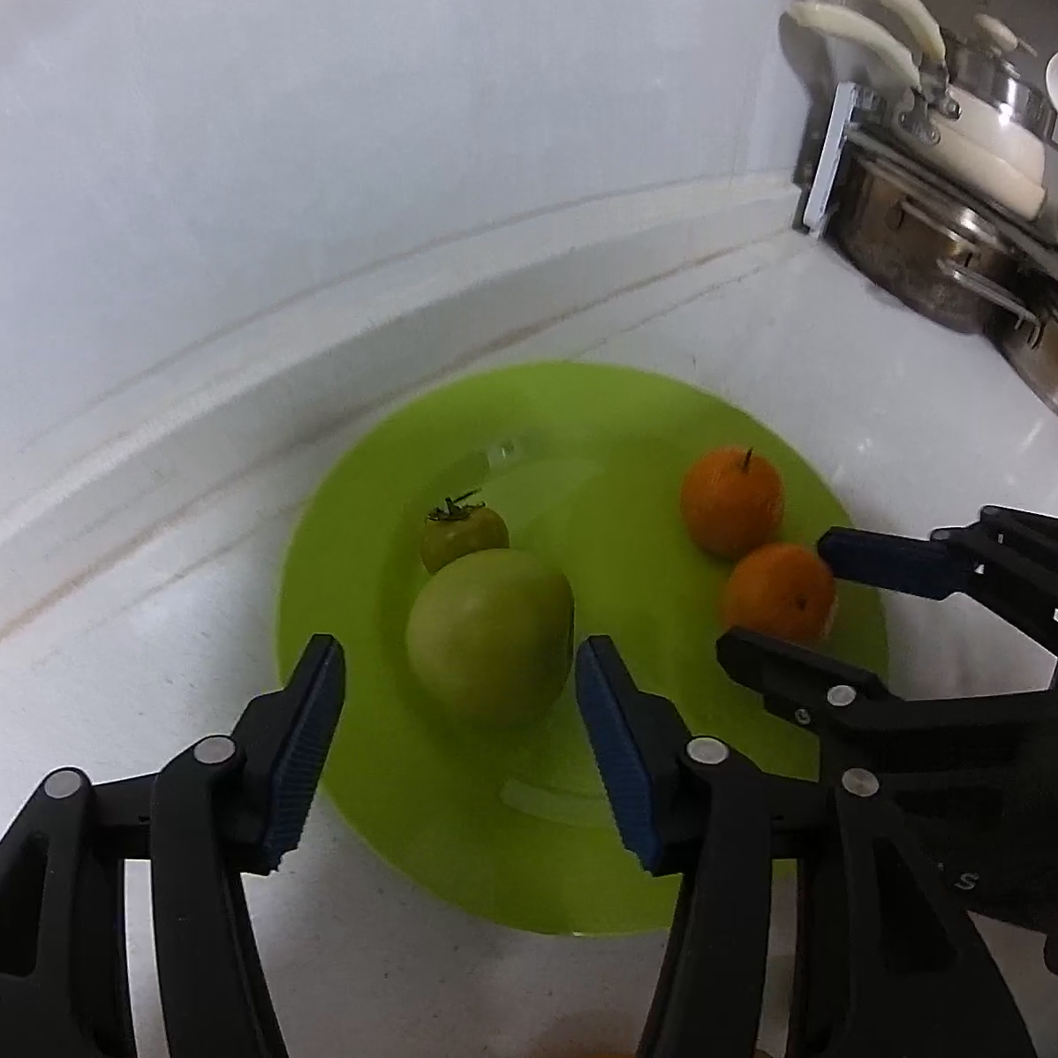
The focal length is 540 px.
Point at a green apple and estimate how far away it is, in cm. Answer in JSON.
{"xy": [493, 621], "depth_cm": 13.3}
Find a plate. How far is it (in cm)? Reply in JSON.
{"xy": [581, 454], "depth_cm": 22.6}
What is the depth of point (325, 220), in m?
0.191
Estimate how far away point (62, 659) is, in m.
0.179
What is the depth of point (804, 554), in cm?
15.3
